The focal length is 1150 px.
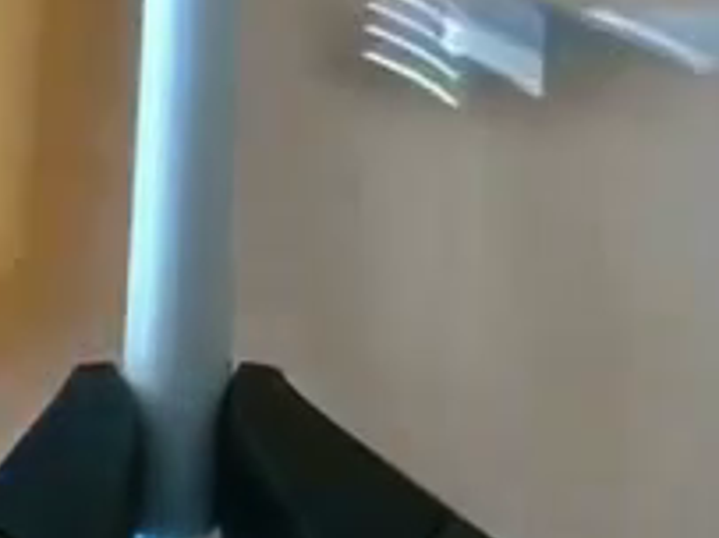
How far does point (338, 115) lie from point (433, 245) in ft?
0.135

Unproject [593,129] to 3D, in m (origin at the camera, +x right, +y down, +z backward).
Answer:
(0.050, -0.032, -0.274)

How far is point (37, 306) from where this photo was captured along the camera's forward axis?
27.8cm

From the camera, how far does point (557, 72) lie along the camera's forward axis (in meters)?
0.278

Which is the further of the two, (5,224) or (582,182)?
(582,182)

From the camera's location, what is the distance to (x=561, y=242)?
27.2 cm

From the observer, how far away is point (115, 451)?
8.4cm

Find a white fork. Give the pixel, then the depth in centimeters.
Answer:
[185,5], 9.9 centimeters

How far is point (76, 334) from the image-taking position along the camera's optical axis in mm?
303

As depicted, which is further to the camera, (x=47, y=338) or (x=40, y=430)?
(x=47, y=338)

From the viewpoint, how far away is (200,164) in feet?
0.324

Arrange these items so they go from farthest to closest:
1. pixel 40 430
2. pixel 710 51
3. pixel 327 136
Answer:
pixel 327 136
pixel 710 51
pixel 40 430

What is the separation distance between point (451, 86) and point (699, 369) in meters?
0.083

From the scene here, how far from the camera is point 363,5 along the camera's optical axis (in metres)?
0.293

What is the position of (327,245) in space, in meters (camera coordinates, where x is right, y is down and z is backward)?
(-0.009, -0.006, -0.287)

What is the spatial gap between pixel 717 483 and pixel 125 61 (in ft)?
0.583

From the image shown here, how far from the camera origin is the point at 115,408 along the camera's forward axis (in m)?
0.092
